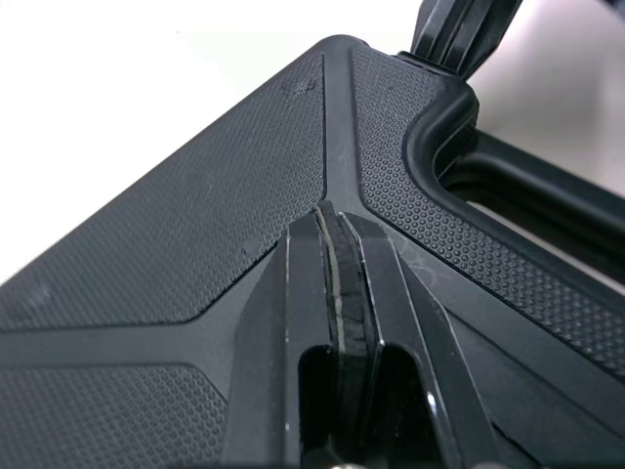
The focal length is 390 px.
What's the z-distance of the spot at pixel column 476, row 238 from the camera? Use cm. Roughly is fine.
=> Estimated at 10 centimeters.
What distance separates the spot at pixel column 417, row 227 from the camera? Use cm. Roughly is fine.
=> Depth: 10 centimeters.
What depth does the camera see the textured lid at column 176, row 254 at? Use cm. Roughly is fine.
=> The depth is 11 centimeters.
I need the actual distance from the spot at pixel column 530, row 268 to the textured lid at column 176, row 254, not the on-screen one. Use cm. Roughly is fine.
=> It comes to 9 centimeters.
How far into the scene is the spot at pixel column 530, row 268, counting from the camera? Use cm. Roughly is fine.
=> Its depth is about 9 centimeters.
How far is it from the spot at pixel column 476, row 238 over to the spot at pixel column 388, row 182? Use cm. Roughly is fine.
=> Close to 3 centimeters.
